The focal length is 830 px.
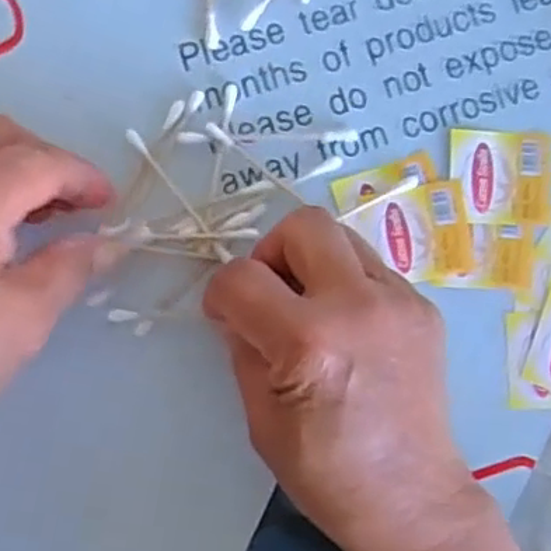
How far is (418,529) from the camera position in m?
0.273

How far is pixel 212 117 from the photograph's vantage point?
1.135 ft

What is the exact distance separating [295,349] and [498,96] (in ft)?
0.506

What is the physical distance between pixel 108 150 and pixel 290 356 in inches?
5.13

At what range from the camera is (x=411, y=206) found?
34.0cm

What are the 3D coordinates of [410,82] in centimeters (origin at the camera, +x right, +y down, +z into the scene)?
(5.7, -8.2, 34.5)

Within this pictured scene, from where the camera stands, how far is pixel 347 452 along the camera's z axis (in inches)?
10.63

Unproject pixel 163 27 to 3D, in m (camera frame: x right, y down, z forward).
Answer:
(-0.047, -0.104, 0.349)

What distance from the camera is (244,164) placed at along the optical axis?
0.345m

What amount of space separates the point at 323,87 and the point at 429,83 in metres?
0.045

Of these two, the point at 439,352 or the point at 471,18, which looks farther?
the point at 471,18

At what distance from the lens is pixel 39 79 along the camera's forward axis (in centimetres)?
34.7

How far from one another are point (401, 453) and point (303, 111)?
0.486 ft

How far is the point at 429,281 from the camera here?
338mm

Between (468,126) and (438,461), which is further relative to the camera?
(468,126)

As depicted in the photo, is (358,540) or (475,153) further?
(475,153)

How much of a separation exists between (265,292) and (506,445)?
130 millimetres

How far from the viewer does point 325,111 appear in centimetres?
34.6

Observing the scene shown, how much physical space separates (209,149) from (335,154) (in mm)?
52

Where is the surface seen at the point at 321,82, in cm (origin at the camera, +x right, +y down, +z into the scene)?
(2.0, -8.2, 34.7)

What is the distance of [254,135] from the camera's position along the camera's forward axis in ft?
1.134
